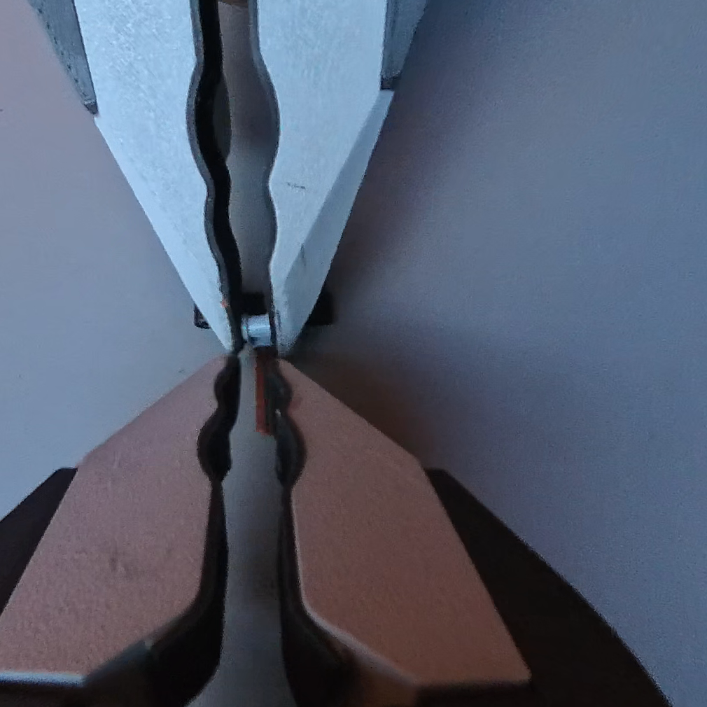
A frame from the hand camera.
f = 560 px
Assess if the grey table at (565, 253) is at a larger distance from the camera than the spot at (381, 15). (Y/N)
Y
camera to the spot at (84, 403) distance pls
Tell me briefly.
14.8 centimeters or so.
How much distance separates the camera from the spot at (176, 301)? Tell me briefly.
Around 16.2 centimeters.
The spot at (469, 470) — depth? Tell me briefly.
Roughly 15.7 centimeters from the viewpoint.
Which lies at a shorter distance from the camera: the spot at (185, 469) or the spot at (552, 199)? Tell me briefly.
The spot at (185, 469) is closer.
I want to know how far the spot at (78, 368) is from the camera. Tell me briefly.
Around 15.1 centimeters.
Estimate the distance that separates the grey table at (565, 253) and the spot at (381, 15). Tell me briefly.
~9.4 centimeters
